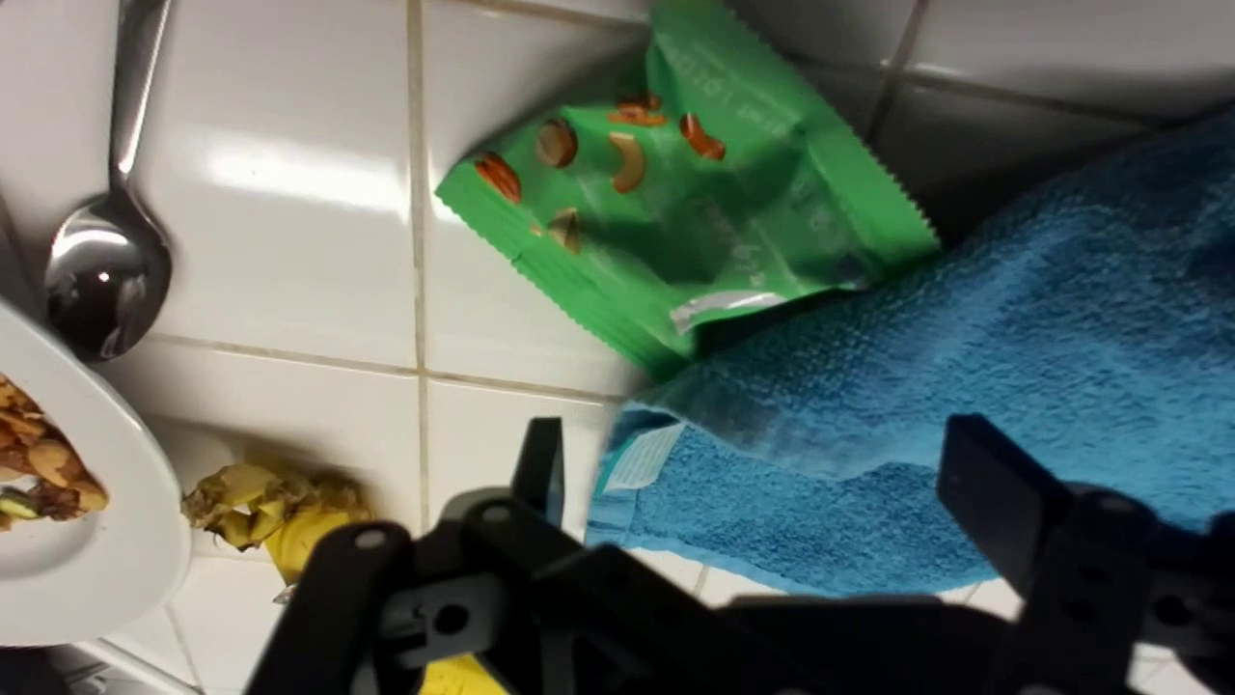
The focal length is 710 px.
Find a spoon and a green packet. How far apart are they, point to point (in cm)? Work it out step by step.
Spoon: at (109, 264), depth ≈ 18.9 cm
Green packet: at (688, 201), depth ≈ 16.3 cm
Gap across the image ≈ 15.2 cm
Depth gap = 18.9 - 16.3 = 2.6 cm
Distance = √(gap across the image² + depth gap²) = √(15.2² + 2.6²) = 15.4 cm
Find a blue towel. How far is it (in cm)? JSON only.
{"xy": [1056, 331], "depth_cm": 17.0}
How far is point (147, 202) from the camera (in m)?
0.190
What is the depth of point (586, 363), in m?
0.222
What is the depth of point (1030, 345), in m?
0.174
